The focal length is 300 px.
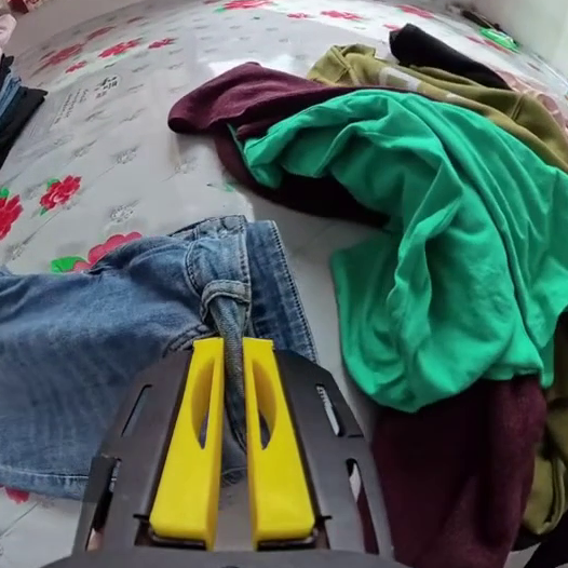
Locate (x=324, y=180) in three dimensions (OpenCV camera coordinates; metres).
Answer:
(0.066, -0.160, 0.470)

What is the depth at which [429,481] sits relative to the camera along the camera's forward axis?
0.27 metres

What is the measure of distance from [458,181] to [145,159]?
22.51 inches

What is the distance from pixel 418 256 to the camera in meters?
0.26

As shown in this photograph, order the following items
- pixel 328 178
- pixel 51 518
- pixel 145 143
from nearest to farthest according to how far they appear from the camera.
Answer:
pixel 51 518 < pixel 328 178 < pixel 145 143

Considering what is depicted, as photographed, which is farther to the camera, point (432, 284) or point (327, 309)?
point (327, 309)

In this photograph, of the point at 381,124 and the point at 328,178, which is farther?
the point at 328,178

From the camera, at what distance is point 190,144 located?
0.60 metres

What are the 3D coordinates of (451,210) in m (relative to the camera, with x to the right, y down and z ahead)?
(0.157, -0.073, 0.266)

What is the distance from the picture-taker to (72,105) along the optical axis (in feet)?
2.56

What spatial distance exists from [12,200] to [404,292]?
2.832ft

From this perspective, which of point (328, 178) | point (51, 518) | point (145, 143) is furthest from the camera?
point (145, 143)

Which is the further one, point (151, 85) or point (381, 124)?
point (151, 85)

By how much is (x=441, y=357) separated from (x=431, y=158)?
0.19 meters

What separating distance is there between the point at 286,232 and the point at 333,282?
0.11 meters

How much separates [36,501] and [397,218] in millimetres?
658

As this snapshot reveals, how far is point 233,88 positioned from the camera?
57.7 cm

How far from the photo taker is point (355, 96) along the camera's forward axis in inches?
14.02

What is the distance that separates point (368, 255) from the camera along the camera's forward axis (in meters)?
0.43

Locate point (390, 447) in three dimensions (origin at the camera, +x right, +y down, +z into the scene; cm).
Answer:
(12.4, 17.0, 29.3)

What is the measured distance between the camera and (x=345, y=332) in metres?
0.38

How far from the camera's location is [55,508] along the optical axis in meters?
0.25

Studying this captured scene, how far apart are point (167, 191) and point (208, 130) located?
17.2 centimetres
